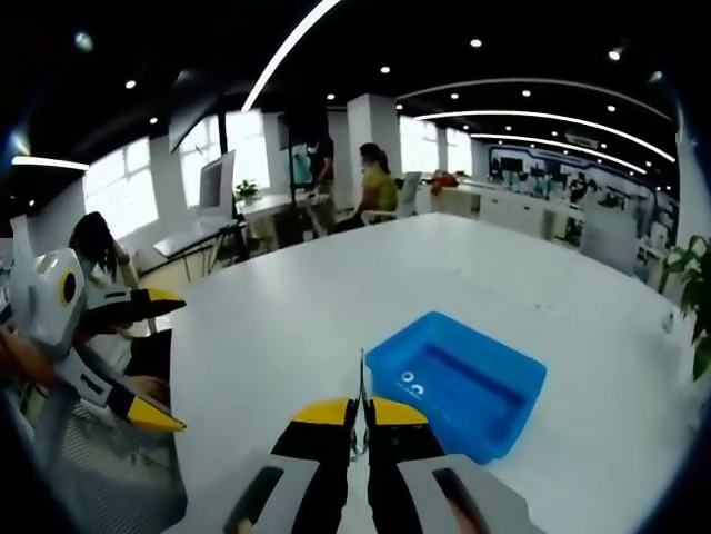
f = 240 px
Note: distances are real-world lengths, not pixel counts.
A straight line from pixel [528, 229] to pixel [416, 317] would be 8.0 ft long.
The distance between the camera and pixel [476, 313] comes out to 1.2 ft.
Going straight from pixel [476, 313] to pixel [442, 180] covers 9.9 ft.
